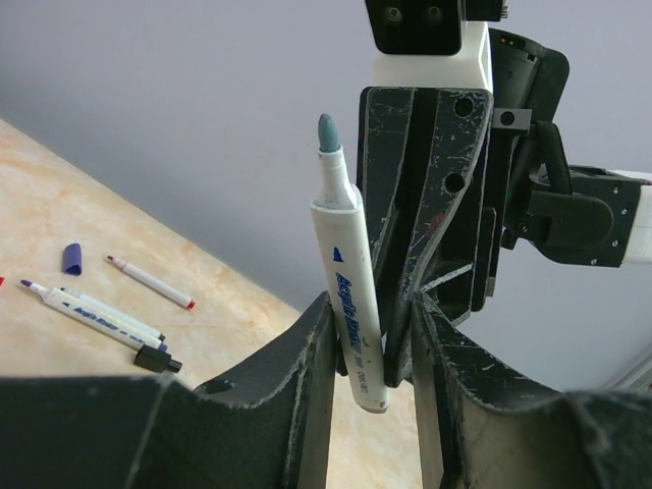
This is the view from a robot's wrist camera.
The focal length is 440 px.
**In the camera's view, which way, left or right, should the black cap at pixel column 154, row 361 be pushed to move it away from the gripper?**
left

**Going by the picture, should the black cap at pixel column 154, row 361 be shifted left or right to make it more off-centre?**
left

